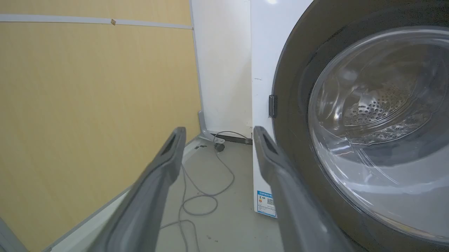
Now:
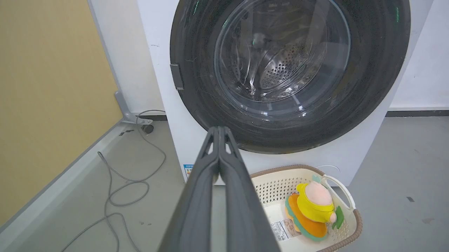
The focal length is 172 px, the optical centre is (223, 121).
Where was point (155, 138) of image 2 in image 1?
[225, 157]
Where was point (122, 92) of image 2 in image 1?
[203, 112]
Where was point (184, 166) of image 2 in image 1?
[258, 192]
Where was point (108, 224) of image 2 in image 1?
[180, 228]
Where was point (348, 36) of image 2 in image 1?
out of view
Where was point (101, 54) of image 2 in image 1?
[194, 79]
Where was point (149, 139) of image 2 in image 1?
[221, 158]
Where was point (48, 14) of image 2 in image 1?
[166, 48]
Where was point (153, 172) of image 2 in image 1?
[222, 190]
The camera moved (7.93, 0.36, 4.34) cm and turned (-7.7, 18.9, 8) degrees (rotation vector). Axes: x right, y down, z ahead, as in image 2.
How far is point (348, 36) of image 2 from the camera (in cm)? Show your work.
Match in image 1: out of view, so can't triangulate
Depth by eye ≈ 36.4 cm
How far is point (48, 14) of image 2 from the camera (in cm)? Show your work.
Match in image 1: (166, 48)
Lens distortion: too large to triangulate
Depth by eye ≈ 61.6 cm
